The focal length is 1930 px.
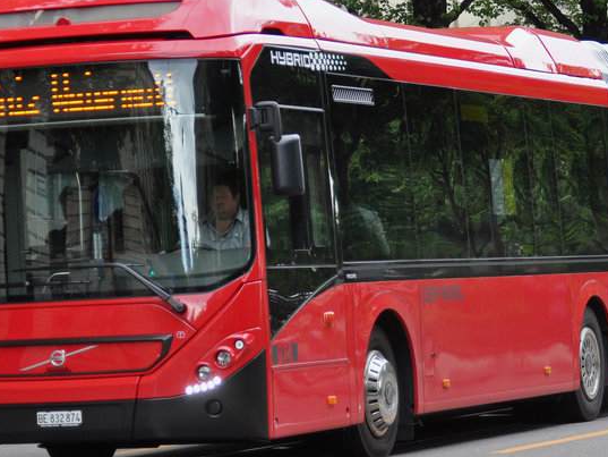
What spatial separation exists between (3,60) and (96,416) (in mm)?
2326

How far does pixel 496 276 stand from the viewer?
601 inches

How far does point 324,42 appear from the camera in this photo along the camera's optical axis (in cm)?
1316

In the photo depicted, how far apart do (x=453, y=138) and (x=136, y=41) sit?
349 cm

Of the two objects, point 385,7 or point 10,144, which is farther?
point 385,7

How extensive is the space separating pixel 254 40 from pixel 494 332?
13.1 feet

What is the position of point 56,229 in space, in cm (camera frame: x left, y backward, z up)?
(154, -1202, -1)

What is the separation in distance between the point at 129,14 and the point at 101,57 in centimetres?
37

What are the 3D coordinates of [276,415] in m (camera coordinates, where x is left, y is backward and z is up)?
(0.17, -12.05, -1.16)

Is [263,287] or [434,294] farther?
[434,294]

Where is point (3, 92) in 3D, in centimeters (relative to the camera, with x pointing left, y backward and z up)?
(189, -1221, 86)

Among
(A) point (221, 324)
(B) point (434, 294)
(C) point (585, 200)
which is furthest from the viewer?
(C) point (585, 200)

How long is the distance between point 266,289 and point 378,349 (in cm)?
181

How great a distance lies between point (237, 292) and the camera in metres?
11.9

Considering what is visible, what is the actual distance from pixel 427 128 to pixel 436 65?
1.95ft

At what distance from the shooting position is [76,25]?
1218cm

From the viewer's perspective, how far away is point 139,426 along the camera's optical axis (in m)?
11.8

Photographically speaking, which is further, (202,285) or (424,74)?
(424,74)

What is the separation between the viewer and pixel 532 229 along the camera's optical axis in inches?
631

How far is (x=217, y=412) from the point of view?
1175 centimetres

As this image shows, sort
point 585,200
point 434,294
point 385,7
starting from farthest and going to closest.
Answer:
1. point 385,7
2. point 585,200
3. point 434,294

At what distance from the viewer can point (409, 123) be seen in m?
14.1

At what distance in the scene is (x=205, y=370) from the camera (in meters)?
11.8
